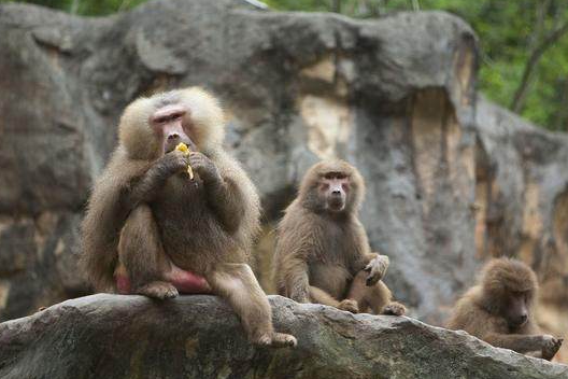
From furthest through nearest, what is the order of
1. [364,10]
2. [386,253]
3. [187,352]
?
[364,10] > [386,253] > [187,352]

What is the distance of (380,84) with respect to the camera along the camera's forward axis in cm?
2037

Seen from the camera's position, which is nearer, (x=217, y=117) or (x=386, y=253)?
(x=217, y=117)

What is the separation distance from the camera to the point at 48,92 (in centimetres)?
2028

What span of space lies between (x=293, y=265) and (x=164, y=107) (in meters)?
3.29

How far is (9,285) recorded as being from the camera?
19.9 m

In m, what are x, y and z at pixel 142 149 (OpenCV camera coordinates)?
(-0.79, -0.23, 11.71)

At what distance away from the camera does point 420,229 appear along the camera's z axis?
20.4 metres

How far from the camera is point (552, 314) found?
23.9 metres

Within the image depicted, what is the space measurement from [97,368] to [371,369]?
6.53 ft

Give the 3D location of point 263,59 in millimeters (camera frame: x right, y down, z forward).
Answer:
(-204, -1263, 20375)

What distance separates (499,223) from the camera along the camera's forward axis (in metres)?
22.9

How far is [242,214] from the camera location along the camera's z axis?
11.6 metres

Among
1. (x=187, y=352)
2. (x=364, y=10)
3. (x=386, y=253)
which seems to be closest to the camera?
(x=187, y=352)

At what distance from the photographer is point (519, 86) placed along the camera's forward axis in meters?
28.0

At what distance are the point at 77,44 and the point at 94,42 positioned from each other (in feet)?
0.56

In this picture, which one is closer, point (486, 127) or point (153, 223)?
point (153, 223)

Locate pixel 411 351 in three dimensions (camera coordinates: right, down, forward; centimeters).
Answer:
(74, 94, 1208)

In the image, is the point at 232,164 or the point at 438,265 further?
the point at 438,265

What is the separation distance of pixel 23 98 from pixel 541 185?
661 centimetres

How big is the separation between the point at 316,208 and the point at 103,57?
5.93m

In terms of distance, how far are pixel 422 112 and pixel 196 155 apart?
9939 millimetres

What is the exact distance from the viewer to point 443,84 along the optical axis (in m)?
20.6
